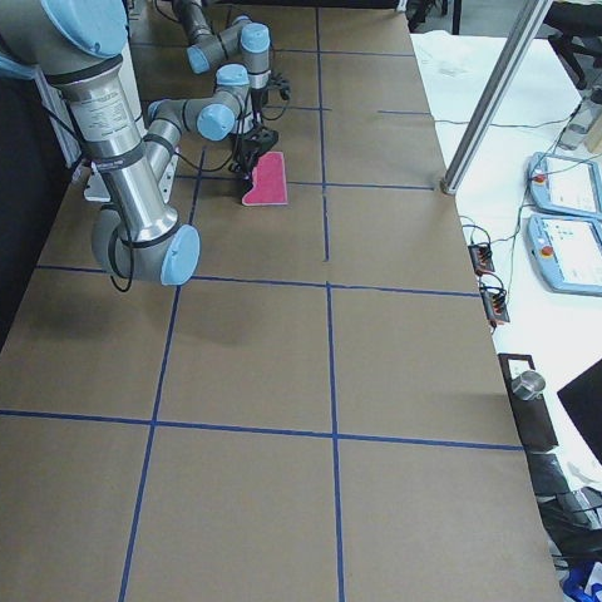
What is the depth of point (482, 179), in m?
1.632
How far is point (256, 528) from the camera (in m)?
0.902
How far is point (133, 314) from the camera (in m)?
1.183
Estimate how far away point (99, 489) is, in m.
0.942
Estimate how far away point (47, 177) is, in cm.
152.5
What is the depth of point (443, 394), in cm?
106.4
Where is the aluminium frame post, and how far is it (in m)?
(482, 126), 1.231 m
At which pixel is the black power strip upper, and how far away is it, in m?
(480, 253), 1.377 m
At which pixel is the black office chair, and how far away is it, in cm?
(578, 47), 341.8 cm
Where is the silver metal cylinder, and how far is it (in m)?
(527, 385), 1.082 m
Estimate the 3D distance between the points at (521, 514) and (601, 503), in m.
0.247
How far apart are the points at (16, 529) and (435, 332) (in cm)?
102.3
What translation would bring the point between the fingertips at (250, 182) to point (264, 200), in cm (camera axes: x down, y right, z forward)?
3.8, 4.3, 6.4
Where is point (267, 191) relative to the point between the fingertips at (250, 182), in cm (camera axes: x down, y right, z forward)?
0.6, 5.6, 8.9
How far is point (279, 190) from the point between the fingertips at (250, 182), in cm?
13.2
